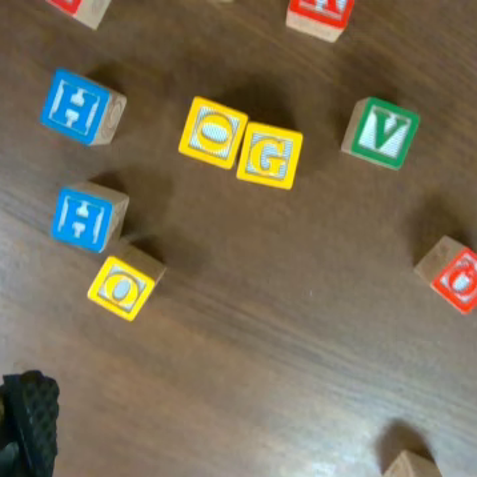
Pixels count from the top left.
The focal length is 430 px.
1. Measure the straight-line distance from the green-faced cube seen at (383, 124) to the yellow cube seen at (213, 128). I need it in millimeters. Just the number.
91
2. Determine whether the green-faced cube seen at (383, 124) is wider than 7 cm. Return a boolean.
false
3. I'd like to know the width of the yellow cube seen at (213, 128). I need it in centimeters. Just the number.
3
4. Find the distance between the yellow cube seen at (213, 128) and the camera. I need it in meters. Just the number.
0.23
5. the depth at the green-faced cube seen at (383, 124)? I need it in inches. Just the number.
9
